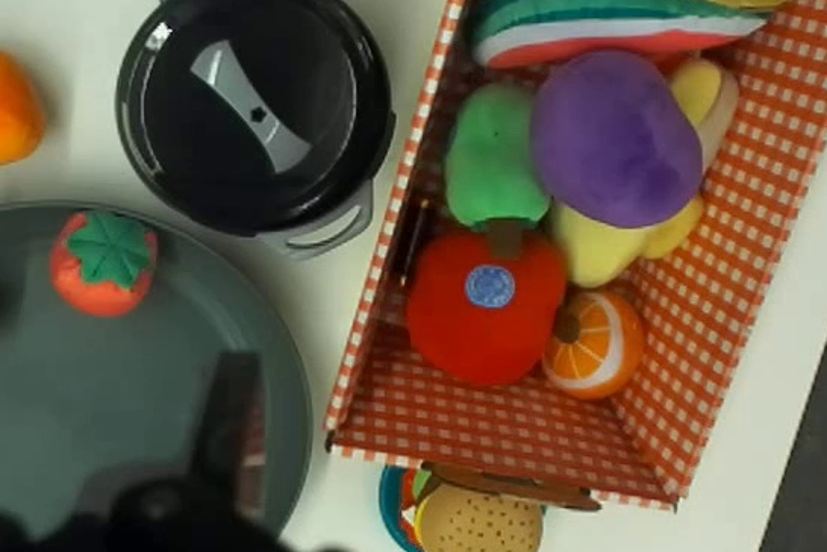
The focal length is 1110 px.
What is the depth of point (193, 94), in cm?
46.2
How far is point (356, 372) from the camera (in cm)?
52.4
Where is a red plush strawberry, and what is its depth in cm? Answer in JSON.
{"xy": [105, 246], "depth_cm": 52.4}
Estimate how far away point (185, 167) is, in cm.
47.6
